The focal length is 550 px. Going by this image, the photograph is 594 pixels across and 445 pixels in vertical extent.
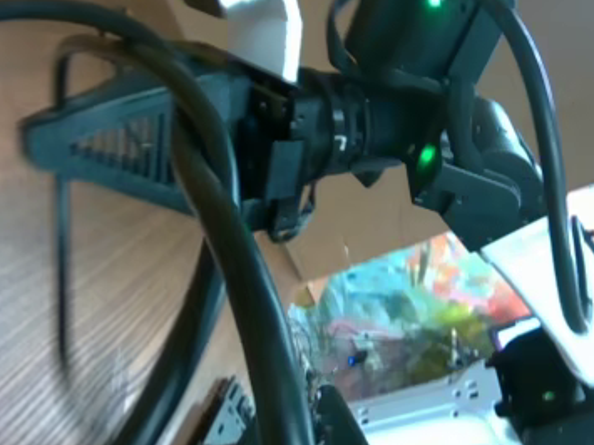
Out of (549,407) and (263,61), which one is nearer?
(263,61)

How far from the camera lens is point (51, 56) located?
2.046 ft

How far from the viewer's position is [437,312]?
264.3cm

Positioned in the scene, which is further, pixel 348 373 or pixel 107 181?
pixel 348 373

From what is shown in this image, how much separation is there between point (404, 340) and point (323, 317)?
0.42 m

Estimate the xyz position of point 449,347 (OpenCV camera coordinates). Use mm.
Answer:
(715, 585, 2532)

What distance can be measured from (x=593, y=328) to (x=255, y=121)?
0.29 meters

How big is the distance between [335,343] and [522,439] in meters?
2.42

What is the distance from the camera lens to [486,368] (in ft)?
1.56

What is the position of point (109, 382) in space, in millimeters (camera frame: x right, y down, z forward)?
(-187, 160, 548)

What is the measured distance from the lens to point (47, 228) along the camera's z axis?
0.54m

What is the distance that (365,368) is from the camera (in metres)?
2.82

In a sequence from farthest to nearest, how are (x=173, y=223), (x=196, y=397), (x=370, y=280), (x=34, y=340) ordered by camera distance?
(x=370, y=280)
(x=173, y=223)
(x=196, y=397)
(x=34, y=340)

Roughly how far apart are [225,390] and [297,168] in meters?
0.54

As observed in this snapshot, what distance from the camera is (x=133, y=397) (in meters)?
0.57

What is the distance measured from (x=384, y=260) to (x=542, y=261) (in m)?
2.34

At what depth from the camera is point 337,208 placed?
1.01m

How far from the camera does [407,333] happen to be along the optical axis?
106.94 inches

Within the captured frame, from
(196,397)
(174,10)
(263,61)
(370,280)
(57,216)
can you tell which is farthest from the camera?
(370,280)

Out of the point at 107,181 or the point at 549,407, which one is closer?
the point at 107,181

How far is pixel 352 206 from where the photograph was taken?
1005 mm

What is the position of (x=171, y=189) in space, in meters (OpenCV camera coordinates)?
(-0.053, -0.014, 0.232)

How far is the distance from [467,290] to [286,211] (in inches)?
98.29
